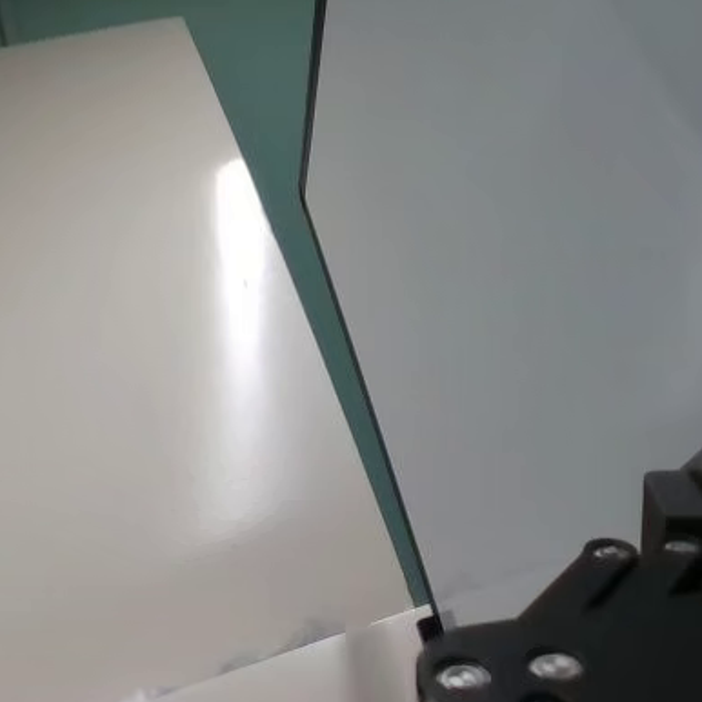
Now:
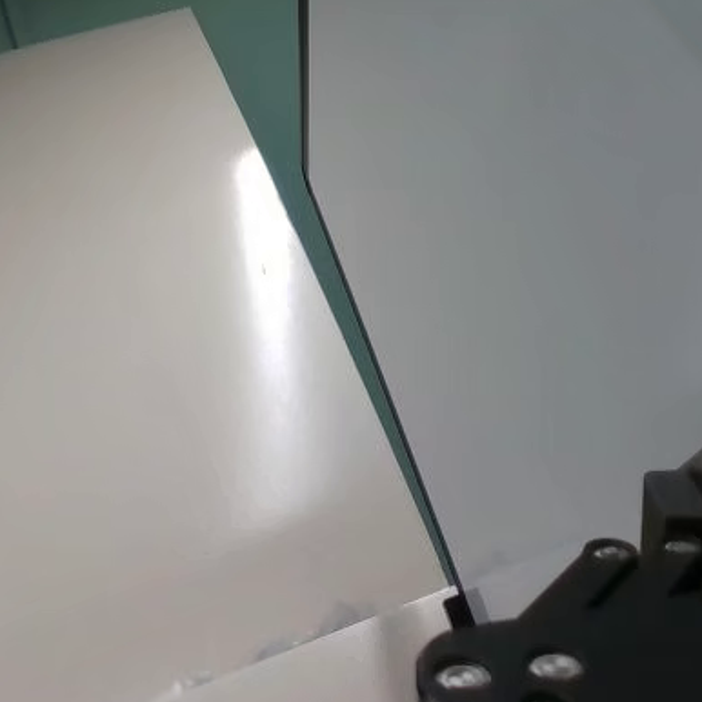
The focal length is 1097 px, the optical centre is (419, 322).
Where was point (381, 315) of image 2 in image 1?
[371, 334]
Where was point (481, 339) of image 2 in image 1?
[480, 365]
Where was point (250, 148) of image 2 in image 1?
[234, 158]
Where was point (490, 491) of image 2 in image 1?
[476, 514]
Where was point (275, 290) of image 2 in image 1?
[255, 302]
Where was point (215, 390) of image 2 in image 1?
[190, 398]
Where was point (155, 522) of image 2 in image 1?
[124, 528]
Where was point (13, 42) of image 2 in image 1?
[3, 40]
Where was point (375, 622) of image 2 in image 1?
[344, 639]
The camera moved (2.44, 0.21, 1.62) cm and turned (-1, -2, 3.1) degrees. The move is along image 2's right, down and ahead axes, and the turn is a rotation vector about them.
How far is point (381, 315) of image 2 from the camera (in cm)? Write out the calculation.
Same point in image 1: (371, 334)
Lens distortion: small
Without the rotation = (371, 334) rotated by (1, 2, -3.1) degrees = (410, 316)
Disparity in x = 410 − 381 = 29 px
Pixels from centre = 410 − 419 = -9 px
Depth = (focal length × move right − pixels from centre × move ahead) / disparity = (1097 × 2.44 − (-9) × 1.62) / 29 = (2676.68 − (-14.58)) / 29 = 2691.26 / 29 = 92.8 cm
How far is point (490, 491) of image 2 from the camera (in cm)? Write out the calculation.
Same point in image 1: (476, 514)
Lens distortion: small
Without the rotation = (476, 514) rotated by (1, 2, -3.1) degrees = (524, 490)
Disparity in x = 524 − 490 = 34 px
Pixels from centre = 524 − 419 = 105 px
Depth = (focal length × move right − pixels from centre × move ahead) / disparity = (1097 × 2.44 − 105 × 1.62) / 34 = (2676.68 − 170.1) / 34 = 2506.58 / 34 = 73.7 cm
